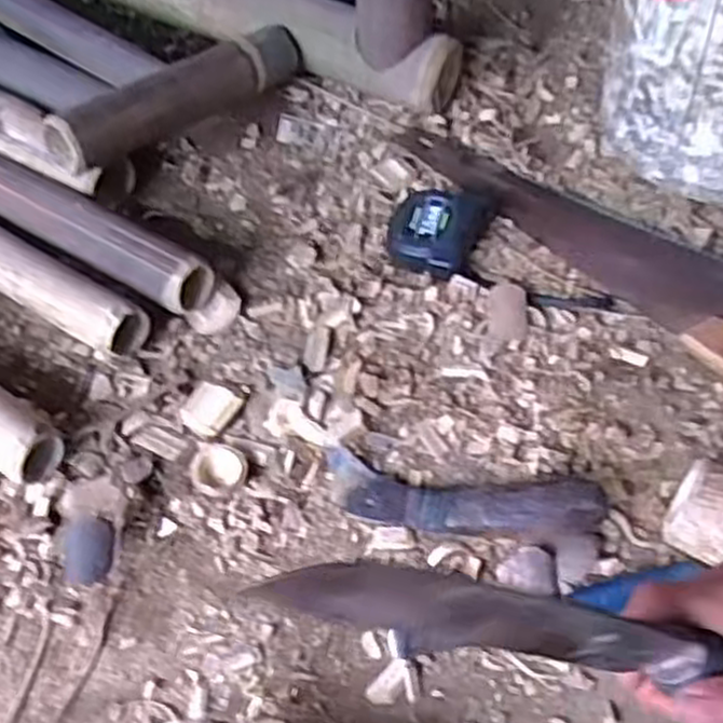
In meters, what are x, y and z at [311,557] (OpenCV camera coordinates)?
(-0.039, 0.153, 0.646)

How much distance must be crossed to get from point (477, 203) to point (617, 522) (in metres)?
0.321

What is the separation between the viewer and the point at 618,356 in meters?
0.746

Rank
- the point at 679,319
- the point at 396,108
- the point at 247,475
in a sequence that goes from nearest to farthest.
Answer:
the point at 247,475, the point at 679,319, the point at 396,108

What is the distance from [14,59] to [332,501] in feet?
2.007

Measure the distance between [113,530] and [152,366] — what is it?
0.160m

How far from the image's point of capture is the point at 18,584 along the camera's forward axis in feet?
2.072

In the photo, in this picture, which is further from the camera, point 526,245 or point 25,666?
point 526,245

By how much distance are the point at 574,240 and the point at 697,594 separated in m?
0.498

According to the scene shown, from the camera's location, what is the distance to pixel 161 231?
80.4 centimetres

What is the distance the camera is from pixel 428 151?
0.881 m

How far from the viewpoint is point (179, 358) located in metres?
0.753

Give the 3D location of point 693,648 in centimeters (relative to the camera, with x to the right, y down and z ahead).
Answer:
(13.8, 12.0, 35.4)

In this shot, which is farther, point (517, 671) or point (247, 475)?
point (247, 475)

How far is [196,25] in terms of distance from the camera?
0.964 metres

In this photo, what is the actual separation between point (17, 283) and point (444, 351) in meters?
0.389

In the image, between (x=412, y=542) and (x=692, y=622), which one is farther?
(x=412, y=542)

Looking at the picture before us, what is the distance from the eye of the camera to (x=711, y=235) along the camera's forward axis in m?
0.811

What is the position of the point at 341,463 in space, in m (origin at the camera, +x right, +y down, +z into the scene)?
(-0.017, 0.085, 0.690)

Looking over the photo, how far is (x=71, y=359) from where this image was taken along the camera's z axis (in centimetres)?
74.9

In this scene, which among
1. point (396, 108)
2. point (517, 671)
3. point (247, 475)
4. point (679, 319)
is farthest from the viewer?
point (396, 108)

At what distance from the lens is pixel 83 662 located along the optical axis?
60.3 centimetres

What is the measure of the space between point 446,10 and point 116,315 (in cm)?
54.5
